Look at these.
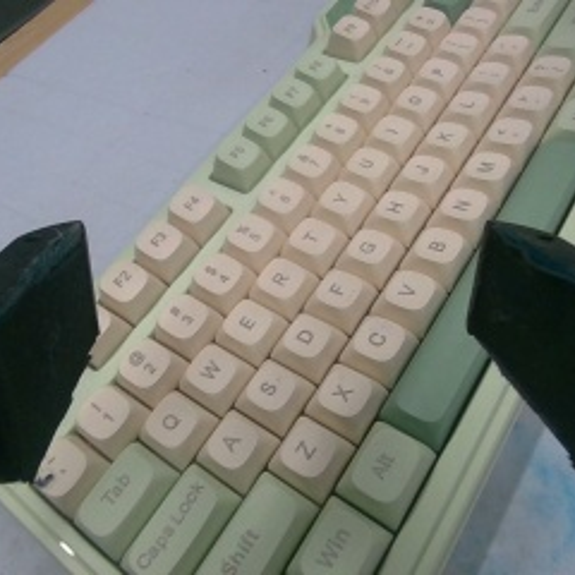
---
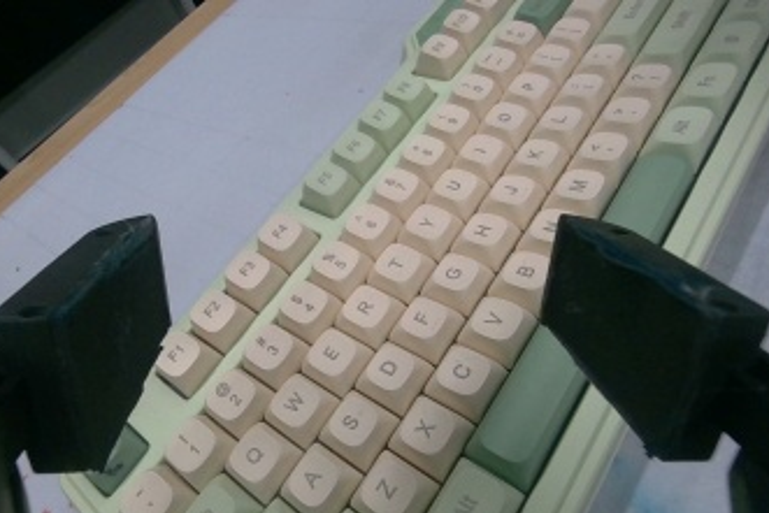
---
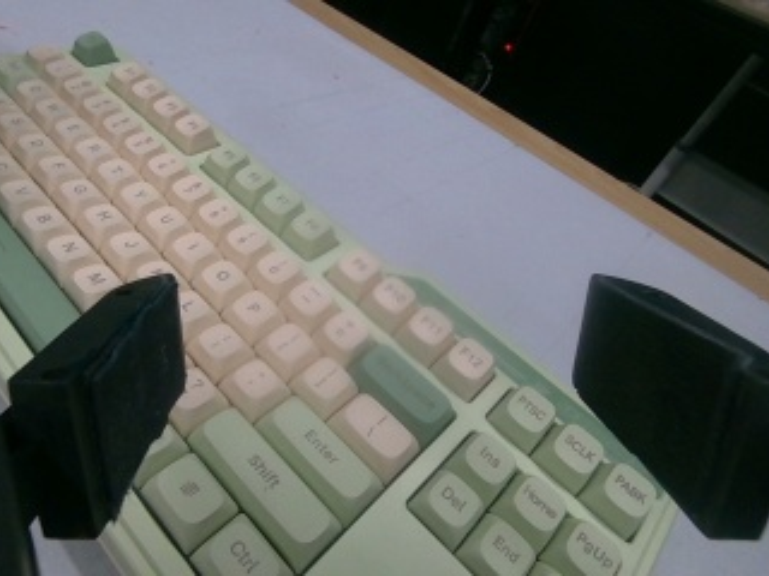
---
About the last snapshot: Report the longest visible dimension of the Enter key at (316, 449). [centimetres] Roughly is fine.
Taking its longest dimension, the Enter key at (316, 449) measures about 4 centimetres.
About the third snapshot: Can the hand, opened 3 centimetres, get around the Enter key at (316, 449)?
yes
